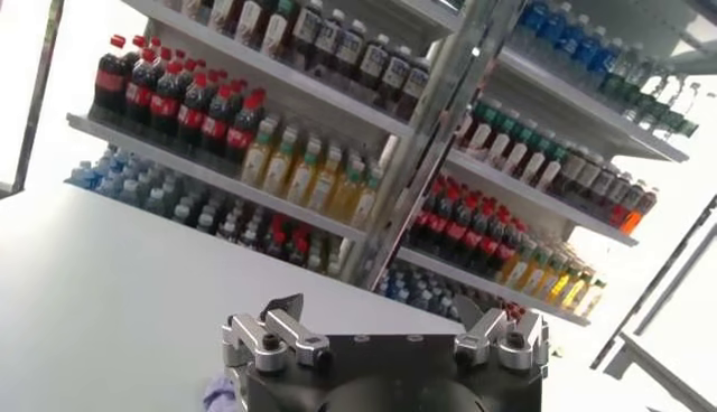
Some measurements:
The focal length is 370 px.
the surface at column 678, row 327 observed depth: 2.26 metres
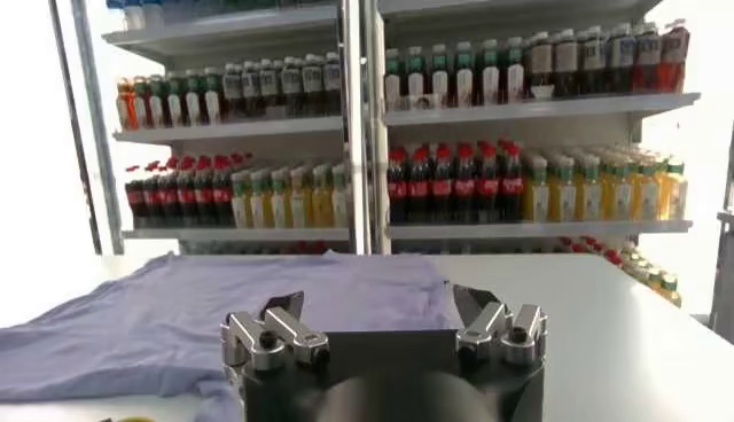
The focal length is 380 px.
the surface at column 248, row 244 observed depth: 1.60 metres
